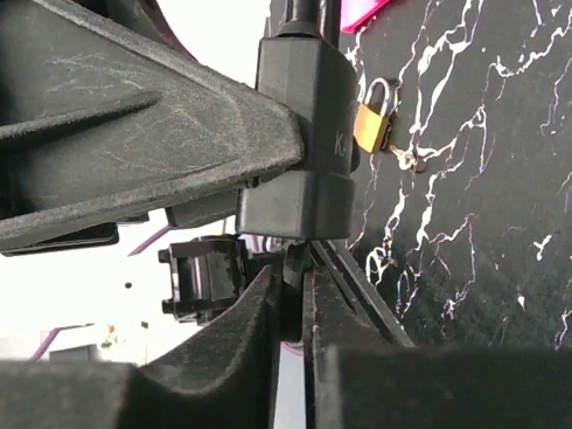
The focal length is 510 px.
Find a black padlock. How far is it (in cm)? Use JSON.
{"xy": [295, 206], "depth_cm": 11.8}
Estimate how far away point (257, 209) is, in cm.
12.0
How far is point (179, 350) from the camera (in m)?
0.085
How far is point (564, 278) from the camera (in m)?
0.260
